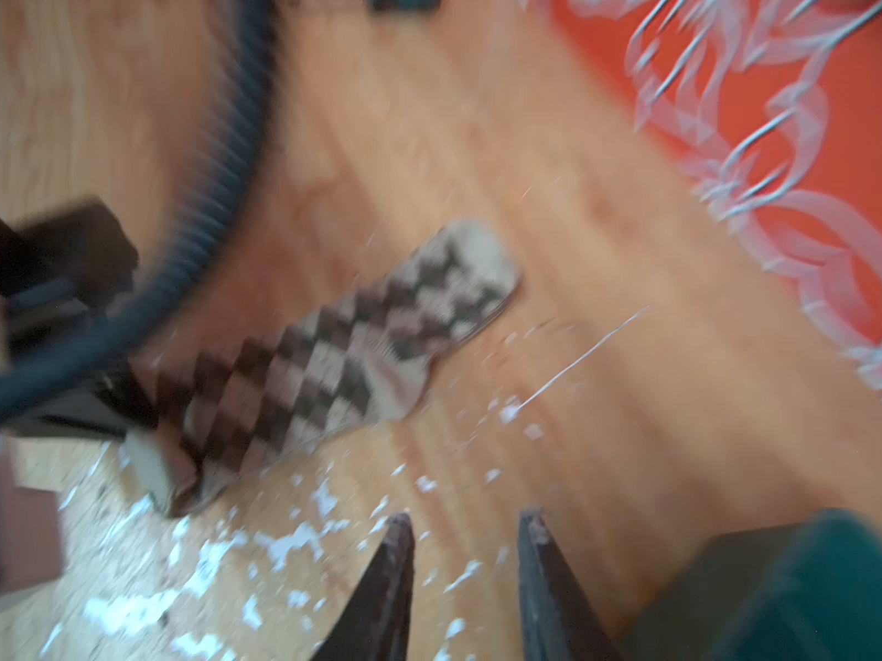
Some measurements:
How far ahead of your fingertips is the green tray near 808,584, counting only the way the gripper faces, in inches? 2.8 in
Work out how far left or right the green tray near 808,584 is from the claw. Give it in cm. 21.1 cm to the right
